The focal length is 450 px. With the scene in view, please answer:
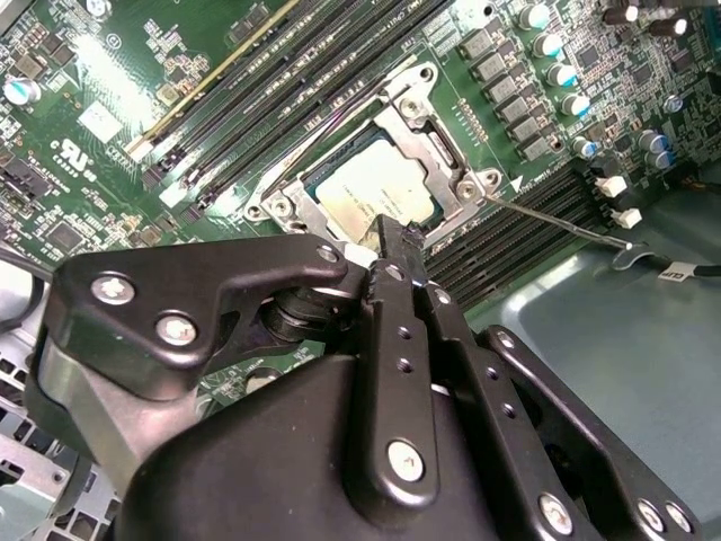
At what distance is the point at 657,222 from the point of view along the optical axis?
0.21 m

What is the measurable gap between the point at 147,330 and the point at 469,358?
63mm

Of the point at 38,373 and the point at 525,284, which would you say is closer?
the point at 38,373

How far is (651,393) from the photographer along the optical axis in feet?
0.53

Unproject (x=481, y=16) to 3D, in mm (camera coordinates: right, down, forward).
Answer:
(48, -98, 172)

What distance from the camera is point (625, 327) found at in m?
0.19

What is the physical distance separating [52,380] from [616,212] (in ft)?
0.72

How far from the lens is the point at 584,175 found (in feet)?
0.64

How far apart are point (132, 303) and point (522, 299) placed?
0.674 feet

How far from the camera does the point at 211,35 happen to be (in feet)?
0.55

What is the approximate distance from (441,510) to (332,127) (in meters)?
0.15

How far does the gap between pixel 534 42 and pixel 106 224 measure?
0.651 feet

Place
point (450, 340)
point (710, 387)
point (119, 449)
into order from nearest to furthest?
point (119, 449)
point (450, 340)
point (710, 387)

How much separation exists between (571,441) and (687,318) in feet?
0.38

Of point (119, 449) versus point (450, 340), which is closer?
point (119, 449)

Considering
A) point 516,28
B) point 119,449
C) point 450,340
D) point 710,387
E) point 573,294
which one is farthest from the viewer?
point 573,294

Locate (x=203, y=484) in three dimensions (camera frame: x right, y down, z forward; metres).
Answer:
(-0.020, 0.027, 0.056)

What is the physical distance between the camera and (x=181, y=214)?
20.0cm

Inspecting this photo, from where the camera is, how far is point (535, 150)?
0.19 m

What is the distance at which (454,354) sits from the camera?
0.10 meters

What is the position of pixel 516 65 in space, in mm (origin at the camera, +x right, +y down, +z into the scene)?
(65, -83, 181)

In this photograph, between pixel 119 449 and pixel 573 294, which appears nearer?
pixel 119 449

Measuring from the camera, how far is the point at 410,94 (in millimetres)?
181
